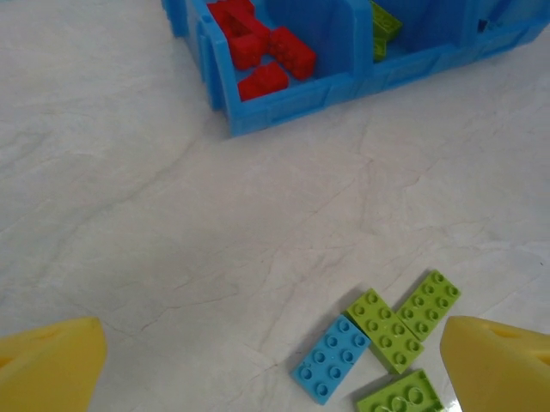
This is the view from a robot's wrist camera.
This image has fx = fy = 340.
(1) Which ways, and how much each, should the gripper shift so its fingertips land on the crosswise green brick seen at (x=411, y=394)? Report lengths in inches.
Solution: right 4.4, then down 7.0, then forward 4.2
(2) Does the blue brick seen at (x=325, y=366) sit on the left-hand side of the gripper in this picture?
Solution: No.
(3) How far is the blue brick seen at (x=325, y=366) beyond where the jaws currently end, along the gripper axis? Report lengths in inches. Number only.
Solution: 4.4
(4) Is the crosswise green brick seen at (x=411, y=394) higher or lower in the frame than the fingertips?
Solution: Lower.
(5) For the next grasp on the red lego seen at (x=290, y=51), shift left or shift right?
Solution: right
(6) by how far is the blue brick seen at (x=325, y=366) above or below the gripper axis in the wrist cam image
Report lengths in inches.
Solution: down 6.1
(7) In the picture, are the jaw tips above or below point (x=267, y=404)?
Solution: Above.
